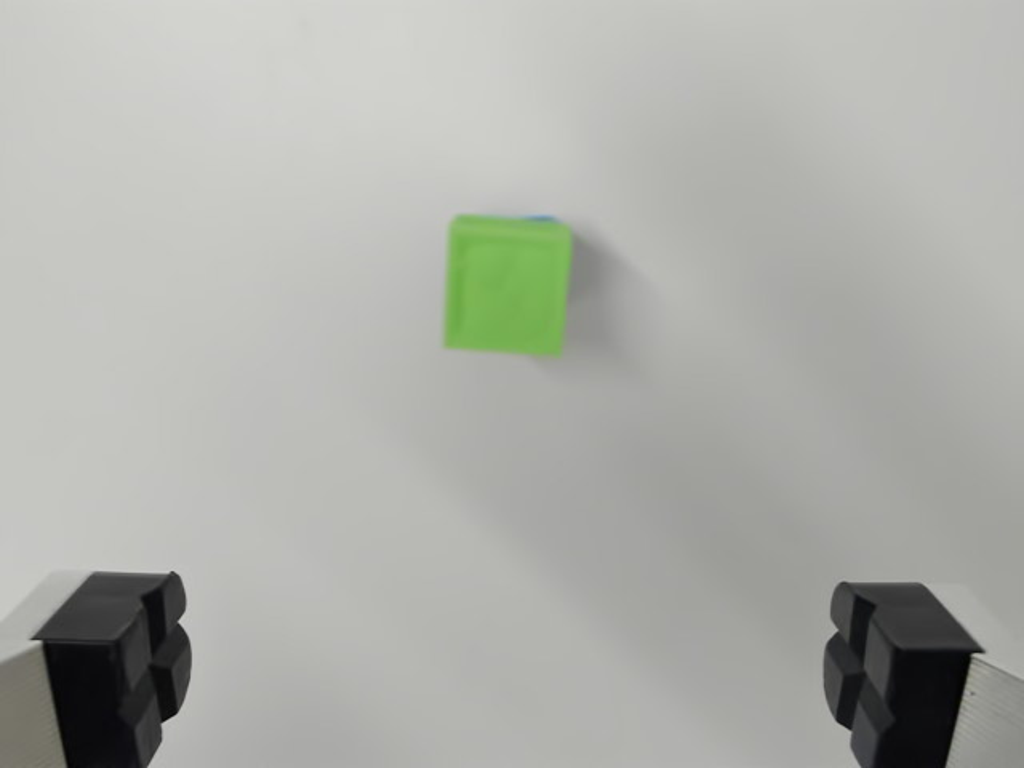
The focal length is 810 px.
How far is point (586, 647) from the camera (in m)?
0.528
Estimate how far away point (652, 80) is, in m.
0.433
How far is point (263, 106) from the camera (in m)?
0.436
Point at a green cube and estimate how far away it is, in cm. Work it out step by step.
Position in the image: (506, 263)
Edge pixels: (449, 282), (567, 288)
Apparent size = √((567 − 449)² + (288 − 282)²) = 118 px
True size ≈ 5.2 cm
Depth = focal length × true size ÷ apparent size = 810 × 5.2 ÷ 118 = 35.7 cm
